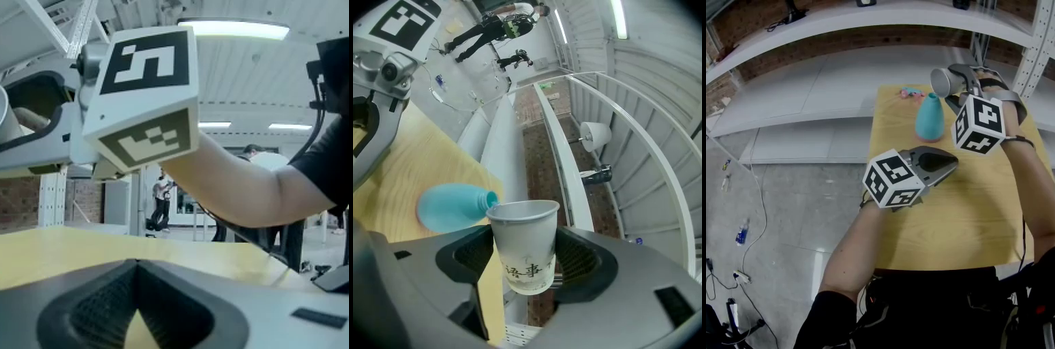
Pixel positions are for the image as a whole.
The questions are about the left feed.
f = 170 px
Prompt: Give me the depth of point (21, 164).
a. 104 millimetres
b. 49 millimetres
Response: a.

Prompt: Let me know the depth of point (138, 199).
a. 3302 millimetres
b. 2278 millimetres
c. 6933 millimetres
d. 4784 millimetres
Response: b.

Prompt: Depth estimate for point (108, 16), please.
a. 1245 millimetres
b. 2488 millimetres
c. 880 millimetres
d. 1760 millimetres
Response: a.

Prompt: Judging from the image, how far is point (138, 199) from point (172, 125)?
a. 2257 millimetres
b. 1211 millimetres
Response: a.

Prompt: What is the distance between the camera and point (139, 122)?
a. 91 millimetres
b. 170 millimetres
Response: a.

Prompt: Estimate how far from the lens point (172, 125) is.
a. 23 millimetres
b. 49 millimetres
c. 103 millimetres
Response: c.

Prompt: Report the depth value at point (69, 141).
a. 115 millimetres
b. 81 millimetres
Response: a.

